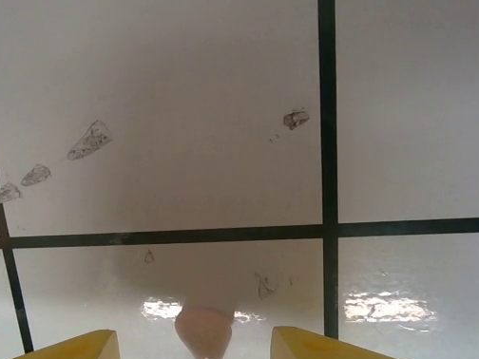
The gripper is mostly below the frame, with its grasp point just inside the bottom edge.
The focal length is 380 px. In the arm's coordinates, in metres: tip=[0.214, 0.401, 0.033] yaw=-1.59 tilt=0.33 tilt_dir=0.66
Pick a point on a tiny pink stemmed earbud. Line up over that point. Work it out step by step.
Tiny pink stemmed earbud: pixel (202, 333)
Spot straight below the gripper: (207, 310)
Error right in the image ~ -0.001 m
Error up in the image ~ -0.006 m
Image right, in the arm's axes = (cos(yaw), sin(yaw)) = (cos(-1.59), sin(-1.59)) = (-0.019, -1.000)
Image up, in the arm's axes = (-sin(yaw), cos(yaw)) = (1.000, -0.019)
Move = error right * image right + error up * image up = -0.001 * (-0.019, -1.000) + (-0.006) * (1.000, -0.019) = (-0.006, 0.001) m
Goal = tip + move = (0.214, 0.401) + (-0.006, 0.001) = (0.208, 0.402) m
Length of the move = sqrt((-0.006)**2 + 0.001**2) = 0.006 m
Lined up before the move (within 0.02 m)? 0.006 < 0.02, so yes
